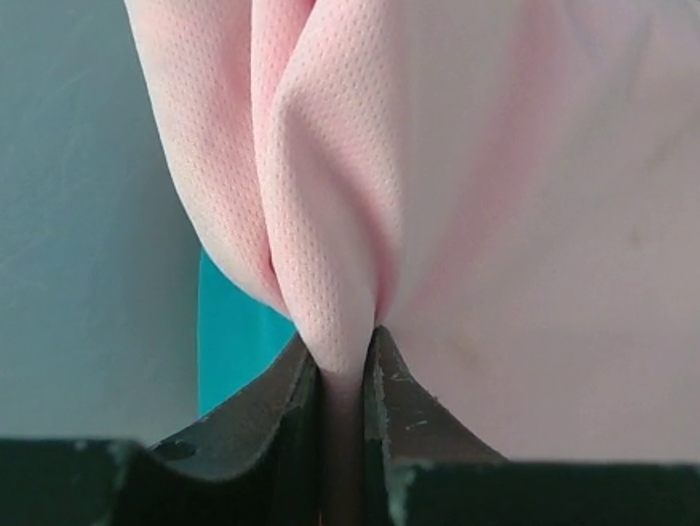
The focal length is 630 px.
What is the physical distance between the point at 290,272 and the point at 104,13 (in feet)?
1.052

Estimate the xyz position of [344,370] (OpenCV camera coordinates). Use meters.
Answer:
(-0.001, 0.019, 0.113)

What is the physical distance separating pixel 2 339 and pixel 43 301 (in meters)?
0.029

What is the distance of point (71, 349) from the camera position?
14.64 inches

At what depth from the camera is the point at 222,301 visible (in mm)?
357

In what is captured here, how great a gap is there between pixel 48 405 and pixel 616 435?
0.999 feet

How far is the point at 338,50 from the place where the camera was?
0.119 meters

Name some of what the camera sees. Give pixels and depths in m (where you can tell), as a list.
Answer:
- teal t-shirt [234, 341]: 0.351 m
- pink t-shirt [537, 197]

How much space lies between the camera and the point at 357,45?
0.391ft

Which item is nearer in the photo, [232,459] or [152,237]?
[232,459]

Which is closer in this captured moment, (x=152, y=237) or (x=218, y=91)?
(x=218, y=91)

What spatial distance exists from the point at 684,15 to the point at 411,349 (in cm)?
18.6

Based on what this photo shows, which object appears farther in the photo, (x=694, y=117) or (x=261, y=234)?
(x=694, y=117)

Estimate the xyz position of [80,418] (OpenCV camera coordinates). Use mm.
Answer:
(-162, 93, 381)

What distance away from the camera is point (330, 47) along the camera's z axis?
0.119 metres

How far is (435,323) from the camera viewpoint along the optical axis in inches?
6.62

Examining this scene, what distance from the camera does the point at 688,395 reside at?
0.251m

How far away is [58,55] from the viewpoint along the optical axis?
35.2 centimetres
